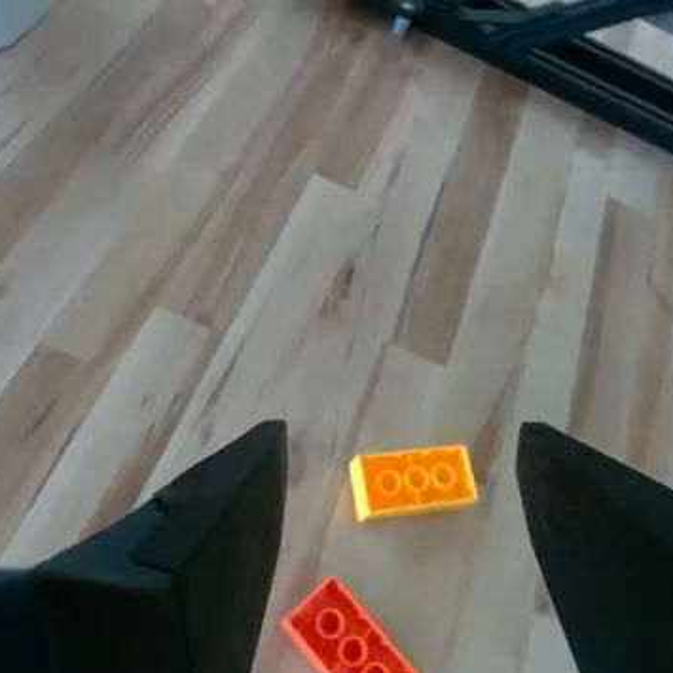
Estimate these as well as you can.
> Grasp planning: width of the orange block at 410,482 (millimetres)? Number only.
33
